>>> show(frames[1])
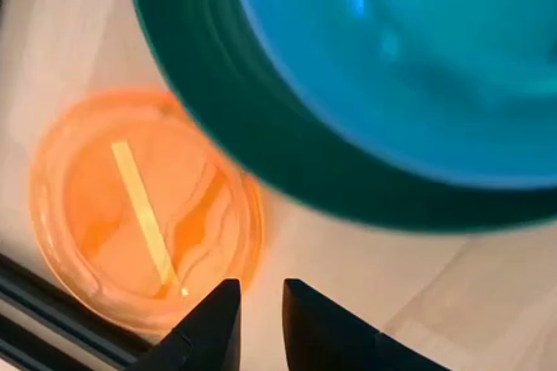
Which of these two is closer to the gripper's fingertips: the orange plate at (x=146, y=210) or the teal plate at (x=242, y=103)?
the teal plate

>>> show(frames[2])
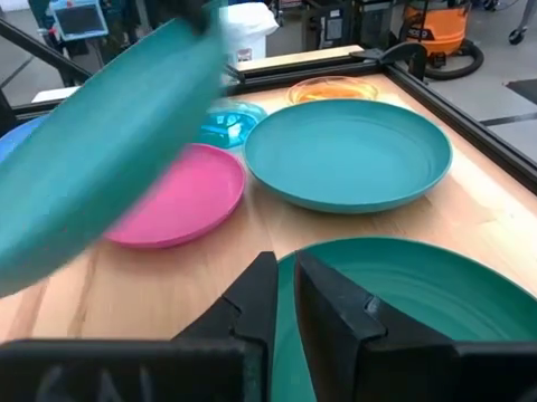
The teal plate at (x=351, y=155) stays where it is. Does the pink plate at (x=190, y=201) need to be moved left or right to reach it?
right

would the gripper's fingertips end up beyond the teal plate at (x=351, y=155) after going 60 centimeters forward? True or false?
true

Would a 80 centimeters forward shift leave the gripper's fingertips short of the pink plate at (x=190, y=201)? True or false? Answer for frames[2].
false

